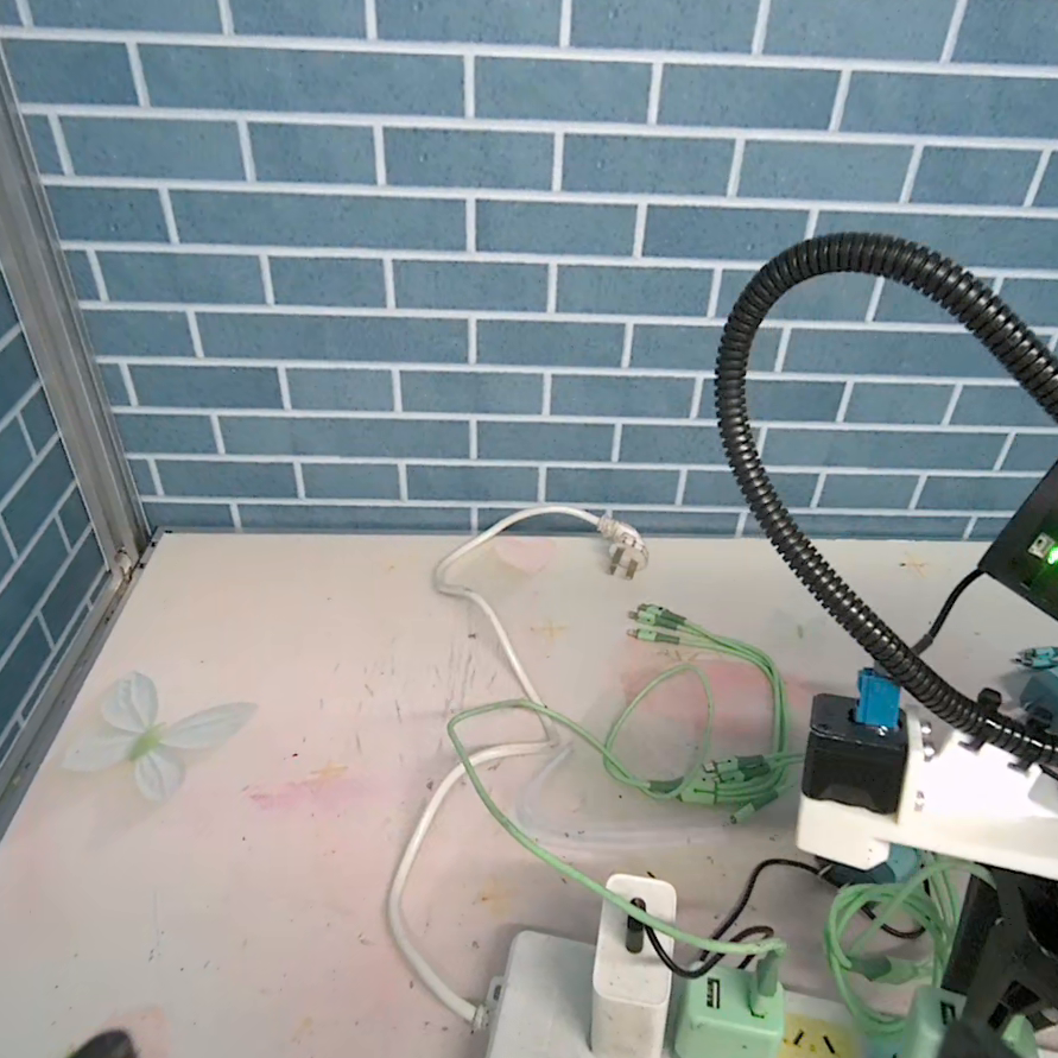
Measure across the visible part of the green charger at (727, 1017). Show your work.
Real size ≈ 4.5 cm
Opposite edges: (673, 1011), (784, 1024)
Apparent size = √((784 − 673)² + (1024 − 1011)²) = 112 px
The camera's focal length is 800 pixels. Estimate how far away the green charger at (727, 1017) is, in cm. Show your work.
Depth = focal length × real size / apparent size = 800 × 4.5 / 112 = 32.1 cm
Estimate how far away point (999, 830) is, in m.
0.26
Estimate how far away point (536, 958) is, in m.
0.40
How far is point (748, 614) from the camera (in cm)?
63.6
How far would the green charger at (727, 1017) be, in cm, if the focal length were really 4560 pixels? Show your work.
Depth = focal length × real size / apparent size = 4560 × 4.5 / 112 = 183.2 cm
